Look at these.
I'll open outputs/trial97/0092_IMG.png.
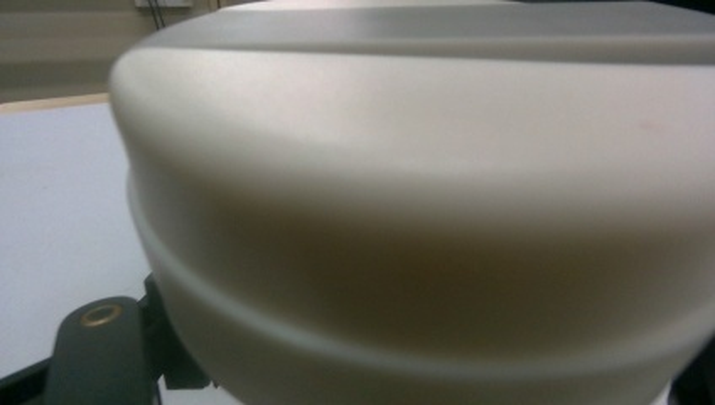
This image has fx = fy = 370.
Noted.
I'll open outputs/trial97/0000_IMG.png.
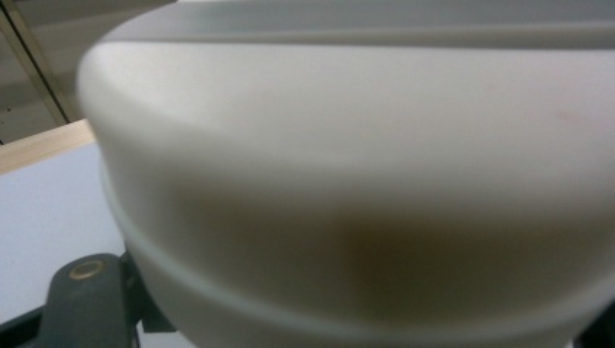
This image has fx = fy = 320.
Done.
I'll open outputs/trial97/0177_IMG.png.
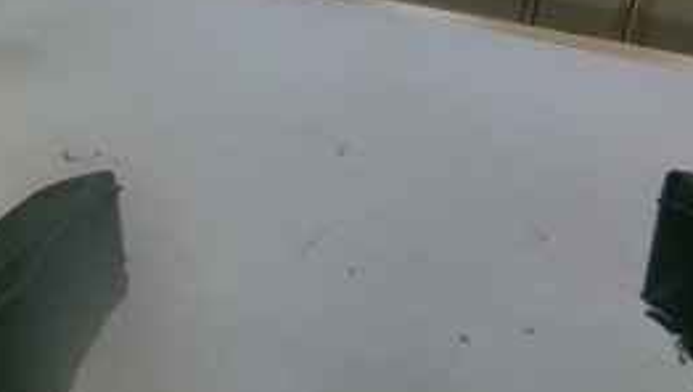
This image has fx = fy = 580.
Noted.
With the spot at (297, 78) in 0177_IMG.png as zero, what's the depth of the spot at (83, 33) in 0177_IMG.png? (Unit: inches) 2.5 inches
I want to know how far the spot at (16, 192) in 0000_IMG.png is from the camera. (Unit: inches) 7.8 inches
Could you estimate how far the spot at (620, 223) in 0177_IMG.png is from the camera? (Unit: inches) 9.6 inches
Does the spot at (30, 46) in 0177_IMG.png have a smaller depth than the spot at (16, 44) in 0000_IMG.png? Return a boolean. true
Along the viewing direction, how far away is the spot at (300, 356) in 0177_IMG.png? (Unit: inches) 7.0 inches
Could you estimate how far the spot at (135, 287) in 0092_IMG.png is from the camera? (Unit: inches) 6.8 inches
